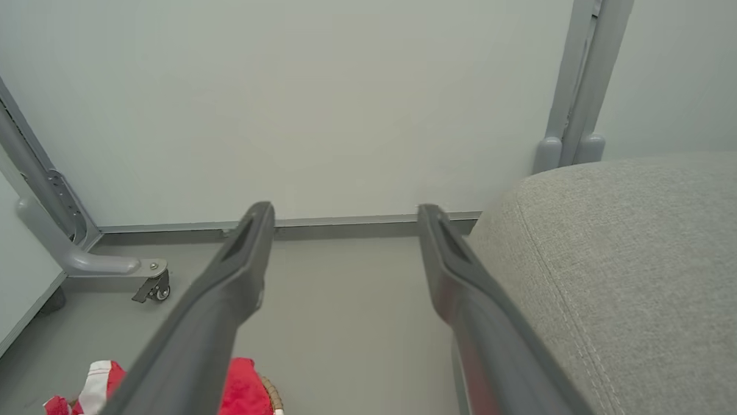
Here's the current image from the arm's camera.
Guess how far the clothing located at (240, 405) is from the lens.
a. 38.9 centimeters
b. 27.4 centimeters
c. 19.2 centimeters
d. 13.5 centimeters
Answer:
a. 38.9 centimeters
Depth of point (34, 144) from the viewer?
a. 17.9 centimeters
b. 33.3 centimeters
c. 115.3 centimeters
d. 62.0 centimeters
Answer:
d. 62.0 centimeters
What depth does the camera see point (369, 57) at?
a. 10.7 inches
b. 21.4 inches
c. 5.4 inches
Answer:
b. 21.4 inches
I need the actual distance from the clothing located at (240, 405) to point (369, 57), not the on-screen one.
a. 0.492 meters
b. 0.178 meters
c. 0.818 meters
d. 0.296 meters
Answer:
a. 0.492 meters
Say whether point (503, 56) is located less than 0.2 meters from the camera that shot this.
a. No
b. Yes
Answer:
a. No
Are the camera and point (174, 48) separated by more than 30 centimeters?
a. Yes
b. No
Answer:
a. Yes
